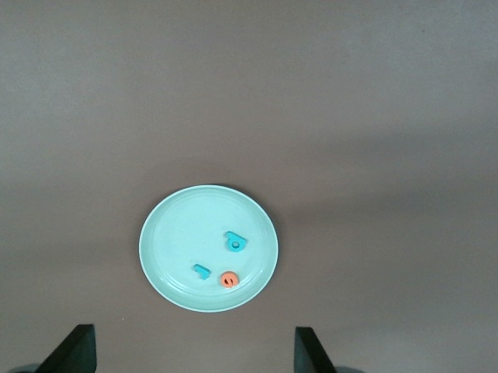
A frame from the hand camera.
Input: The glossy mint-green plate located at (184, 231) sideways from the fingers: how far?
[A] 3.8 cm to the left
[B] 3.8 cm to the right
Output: [A]
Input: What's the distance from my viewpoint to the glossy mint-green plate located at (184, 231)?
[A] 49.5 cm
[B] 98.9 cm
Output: [A]
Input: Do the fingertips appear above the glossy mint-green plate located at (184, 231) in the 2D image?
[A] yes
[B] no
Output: [B]
